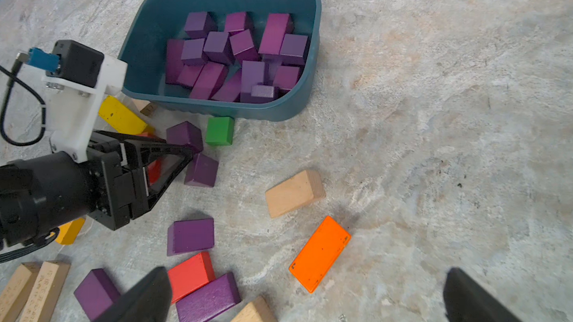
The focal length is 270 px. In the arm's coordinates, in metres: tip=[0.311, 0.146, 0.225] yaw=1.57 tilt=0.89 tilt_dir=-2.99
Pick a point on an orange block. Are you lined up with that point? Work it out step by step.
Orange block: pixel (319, 254)
Going straight down, the gripper lands at: (351, 263)
Offset right in the image ≈ -0.028 m
Offset up in the image ≈ 0.008 m
Image right, in the arm's axes = (cos(yaw), sin(yaw)) = (cos(1.57), sin(1.57)) = (0.001, 1.000)
Image up, in the arm's axes = (-sin(yaw), cos(yaw)) = (-1.000, 0.001)
Move = offset right × image right + offset up × image up = -0.028 × (0.001, 1.000) + 0.008 × (-1.000, 0.001) = (-0.008, -0.028) m
Goal = tip + move = (0.311, 0.146) + (-0.008, -0.028) = (0.303, 0.118) m
Length of the move = √((-0.008)² + (-0.028)²) = 0.029 m
Lined up (within 0.02 m)? 0.029 ≥ 0.02, so no
